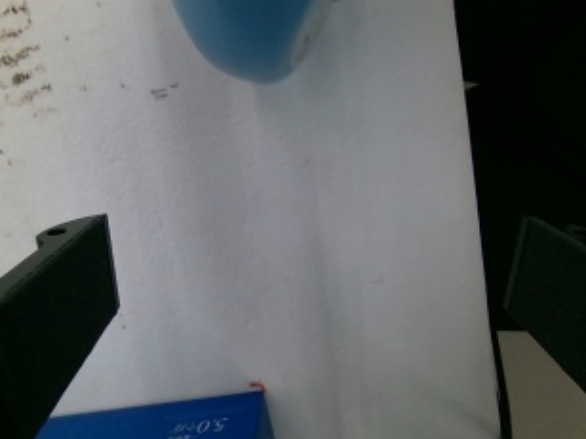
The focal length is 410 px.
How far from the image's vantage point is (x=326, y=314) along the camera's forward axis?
25.1 centimetres

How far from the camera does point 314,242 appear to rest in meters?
0.242

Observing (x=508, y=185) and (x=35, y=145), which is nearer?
(x=35, y=145)

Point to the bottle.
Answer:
[252, 29]

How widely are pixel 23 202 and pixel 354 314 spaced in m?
0.211

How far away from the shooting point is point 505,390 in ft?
0.907

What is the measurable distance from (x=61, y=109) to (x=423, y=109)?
0.665 ft

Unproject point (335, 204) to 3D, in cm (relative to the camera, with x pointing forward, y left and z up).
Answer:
(23.8, -2.4, 0.9)

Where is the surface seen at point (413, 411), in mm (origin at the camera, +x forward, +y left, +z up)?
(263, -76, -121)

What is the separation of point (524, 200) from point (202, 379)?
0.920ft

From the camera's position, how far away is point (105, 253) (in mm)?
91

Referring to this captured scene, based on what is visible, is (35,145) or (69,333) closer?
(69,333)

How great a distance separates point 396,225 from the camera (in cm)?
24.0

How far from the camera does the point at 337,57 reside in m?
0.222

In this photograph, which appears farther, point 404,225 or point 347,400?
point 347,400

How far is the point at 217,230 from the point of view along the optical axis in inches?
9.49

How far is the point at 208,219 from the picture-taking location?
24.0 cm

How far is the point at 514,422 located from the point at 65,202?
0.326 m
